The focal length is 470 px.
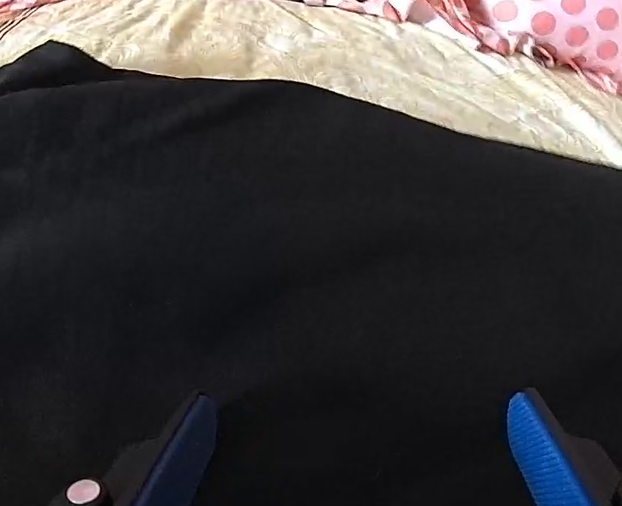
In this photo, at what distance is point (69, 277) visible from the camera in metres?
0.138

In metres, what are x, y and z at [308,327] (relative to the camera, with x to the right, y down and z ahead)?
(-0.001, 0.023, 0.144)

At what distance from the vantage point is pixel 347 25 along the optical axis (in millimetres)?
359

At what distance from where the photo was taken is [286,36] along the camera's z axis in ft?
1.047

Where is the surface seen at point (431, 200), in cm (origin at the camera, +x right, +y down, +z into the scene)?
(5.1, -2.3, 19.6)

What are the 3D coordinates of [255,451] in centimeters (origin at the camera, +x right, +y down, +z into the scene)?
(-1.5, 5.1, 11.3)

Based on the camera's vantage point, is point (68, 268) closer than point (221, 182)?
Yes

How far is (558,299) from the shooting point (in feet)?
0.563

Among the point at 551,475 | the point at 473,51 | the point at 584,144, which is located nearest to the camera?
the point at 551,475

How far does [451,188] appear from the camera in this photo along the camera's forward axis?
0.198 metres

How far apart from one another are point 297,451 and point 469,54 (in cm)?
37.4

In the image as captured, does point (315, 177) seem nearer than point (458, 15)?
Yes

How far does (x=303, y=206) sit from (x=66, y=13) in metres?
0.302

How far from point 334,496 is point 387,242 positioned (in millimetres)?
99

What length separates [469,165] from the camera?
0.665ft

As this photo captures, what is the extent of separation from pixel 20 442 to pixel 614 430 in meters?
0.189

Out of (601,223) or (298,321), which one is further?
(601,223)

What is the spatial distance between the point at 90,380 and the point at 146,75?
183 millimetres

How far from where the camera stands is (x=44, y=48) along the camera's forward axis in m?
0.200

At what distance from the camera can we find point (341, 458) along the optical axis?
11.6 centimetres

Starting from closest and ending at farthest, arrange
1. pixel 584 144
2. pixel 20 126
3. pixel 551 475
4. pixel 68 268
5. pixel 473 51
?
1. pixel 551 475
2. pixel 68 268
3. pixel 20 126
4. pixel 584 144
5. pixel 473 51

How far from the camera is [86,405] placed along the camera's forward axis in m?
0.112

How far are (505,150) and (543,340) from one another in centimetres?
10.6
